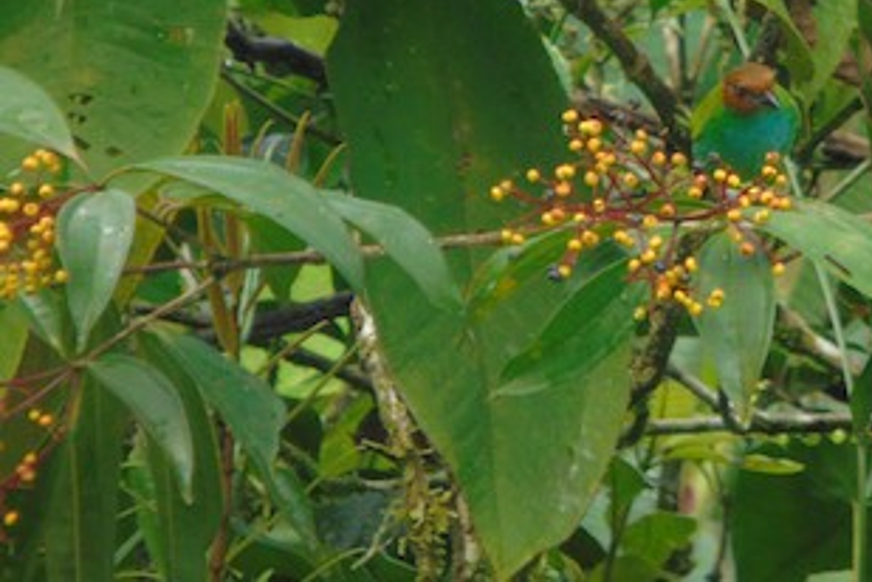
the spot at pixel (546, 422) range from camera ... 5.3 ft.
the berry cluster at (644, 207) ↔ the large green leaf at (444, 165) distance ... 0.7 ft.
the large green leaf at (444, 165) z distance from camera ... 5.5 ft.
